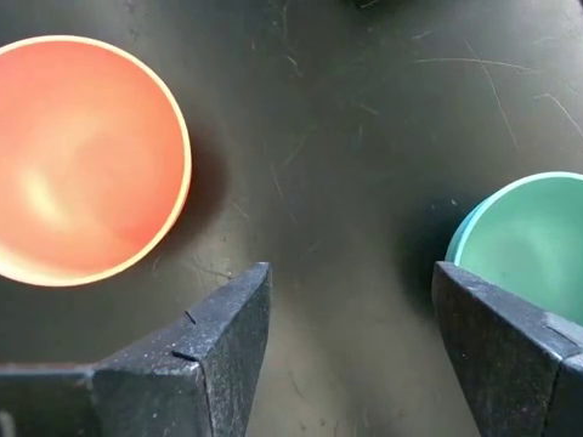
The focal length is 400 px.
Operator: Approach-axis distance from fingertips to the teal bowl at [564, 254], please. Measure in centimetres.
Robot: 19.1cm
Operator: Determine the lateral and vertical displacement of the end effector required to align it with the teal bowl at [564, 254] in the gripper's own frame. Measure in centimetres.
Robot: right: 18.0cm, down: 8.3cm
